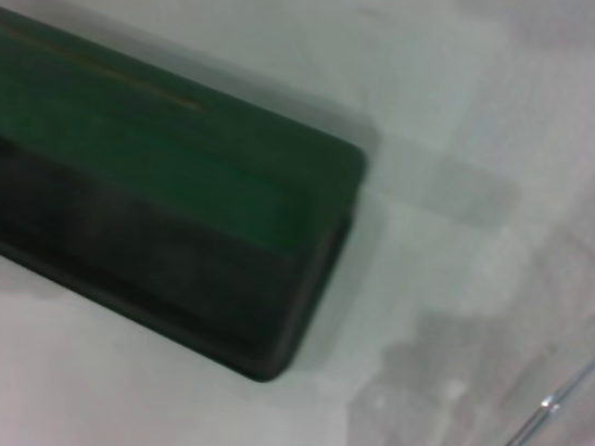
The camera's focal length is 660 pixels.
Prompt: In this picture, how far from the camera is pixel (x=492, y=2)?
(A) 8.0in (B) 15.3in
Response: A

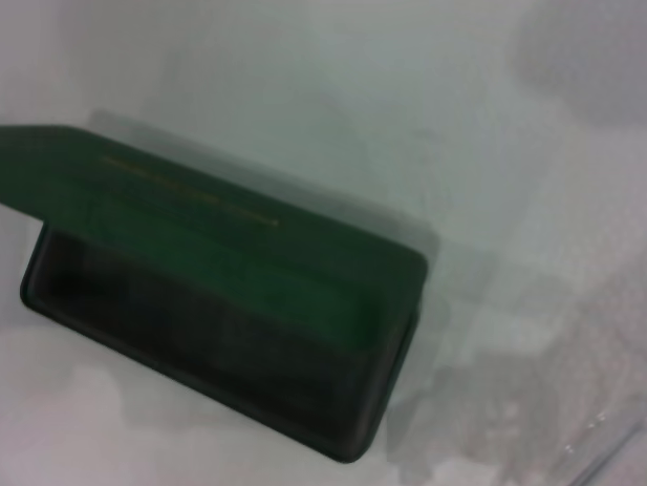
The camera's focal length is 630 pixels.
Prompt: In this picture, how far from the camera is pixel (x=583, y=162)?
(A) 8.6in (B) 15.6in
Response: A

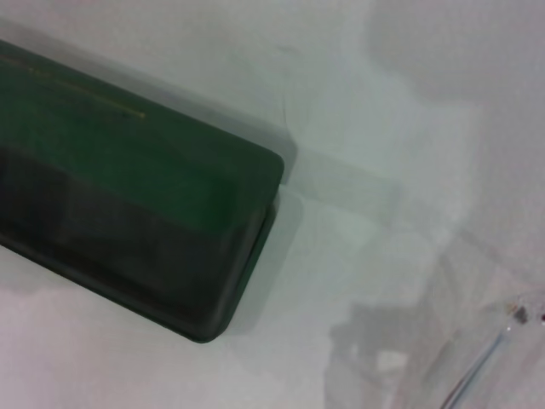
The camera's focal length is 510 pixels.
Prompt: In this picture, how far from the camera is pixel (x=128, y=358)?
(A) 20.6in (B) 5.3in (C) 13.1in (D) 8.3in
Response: D

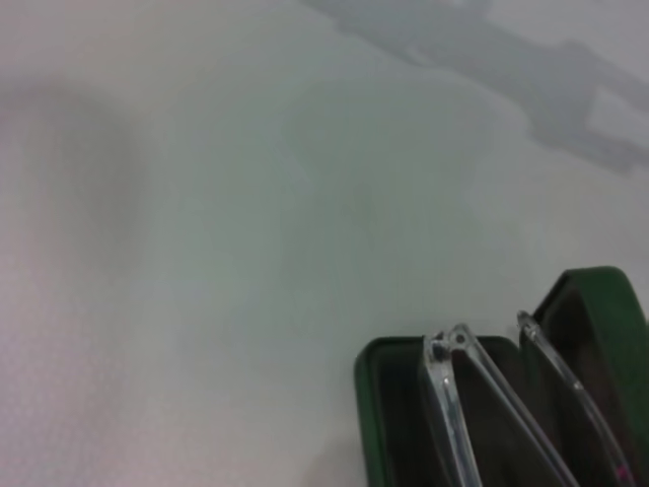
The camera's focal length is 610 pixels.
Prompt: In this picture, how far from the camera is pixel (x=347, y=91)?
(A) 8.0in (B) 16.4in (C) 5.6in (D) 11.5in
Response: D

